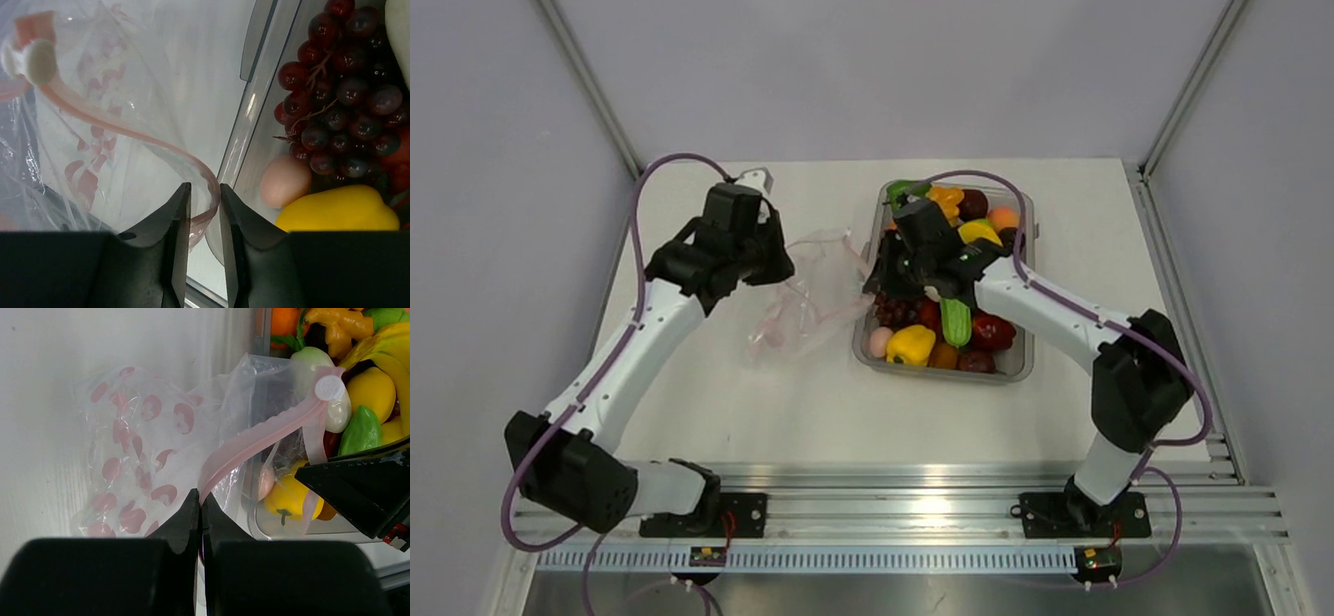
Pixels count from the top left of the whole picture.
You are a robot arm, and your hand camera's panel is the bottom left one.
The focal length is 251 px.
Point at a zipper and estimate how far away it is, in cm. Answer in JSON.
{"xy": [255, 446], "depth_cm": 13.8}
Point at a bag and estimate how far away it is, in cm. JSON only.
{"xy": [141, 449], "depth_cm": 34.7}
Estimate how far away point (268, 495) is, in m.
0.363
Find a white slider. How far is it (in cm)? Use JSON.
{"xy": [328, 388], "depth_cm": 15.3}
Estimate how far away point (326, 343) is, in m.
0.341
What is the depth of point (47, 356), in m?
0.309
